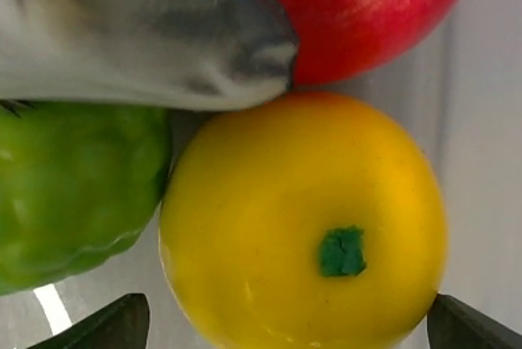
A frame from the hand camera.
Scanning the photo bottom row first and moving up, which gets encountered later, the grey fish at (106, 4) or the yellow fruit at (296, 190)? the grey fish
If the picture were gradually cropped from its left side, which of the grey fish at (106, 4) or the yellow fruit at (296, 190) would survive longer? the yellow fruit
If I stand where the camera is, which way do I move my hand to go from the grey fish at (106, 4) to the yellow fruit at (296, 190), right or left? right
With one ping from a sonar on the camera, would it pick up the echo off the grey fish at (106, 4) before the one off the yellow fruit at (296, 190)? yes
